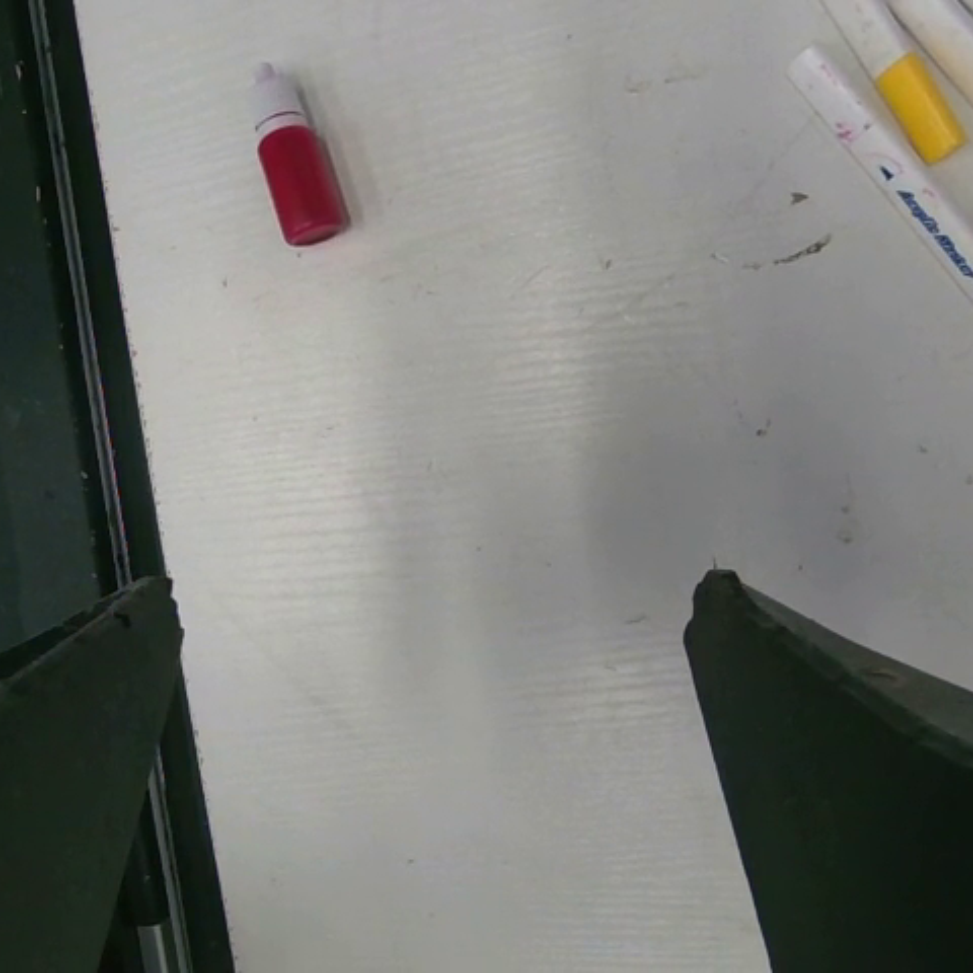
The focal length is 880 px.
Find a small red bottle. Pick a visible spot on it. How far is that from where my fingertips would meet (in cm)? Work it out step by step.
Where the fingertips would meet: at (431, 599), depth ~ 14.9 cm
Small red bottle: at (290, 153), depth ~ 27.9 cm
Forward = object depth - fingertip depth = 27.9 - 14.9 = 13.0 cm
Right of the fingertips ~ -4.6 cm
Down from the fingertips ~ -12.7 cm
Distance = sqrt(forward**2 + right**2 + down**2) = sqrt(13.0**2 + (-4.6)**2 + (-12.7)**2) = 18.7 cm
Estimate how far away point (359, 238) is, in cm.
29.7
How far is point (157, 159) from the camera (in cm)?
30.9
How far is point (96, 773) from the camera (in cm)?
11.3
